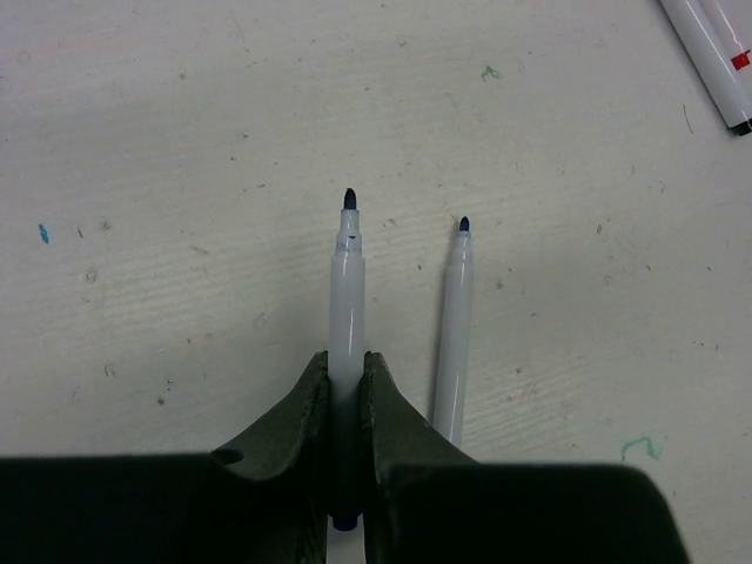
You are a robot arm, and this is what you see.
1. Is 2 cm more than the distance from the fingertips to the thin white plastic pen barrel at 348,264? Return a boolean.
False
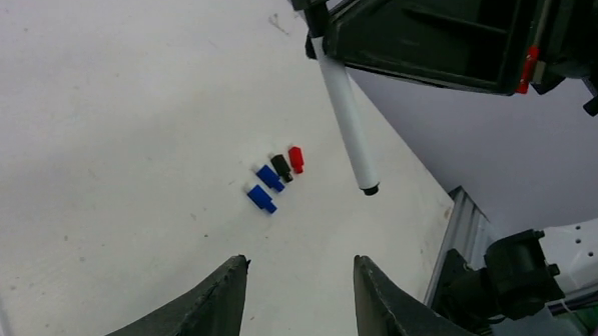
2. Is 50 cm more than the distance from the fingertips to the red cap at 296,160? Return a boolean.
True
